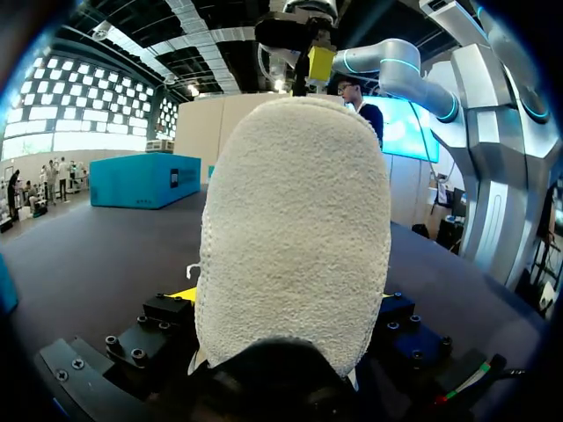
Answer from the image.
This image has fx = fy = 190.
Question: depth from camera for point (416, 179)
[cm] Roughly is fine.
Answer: It's 217 centimetres away.

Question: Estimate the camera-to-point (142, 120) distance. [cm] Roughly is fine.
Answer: Close to 422 centimetres.

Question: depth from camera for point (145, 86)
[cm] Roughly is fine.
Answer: 382 centimetres.

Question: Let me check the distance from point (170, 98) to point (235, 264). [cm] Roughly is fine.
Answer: About 743 centimetres.

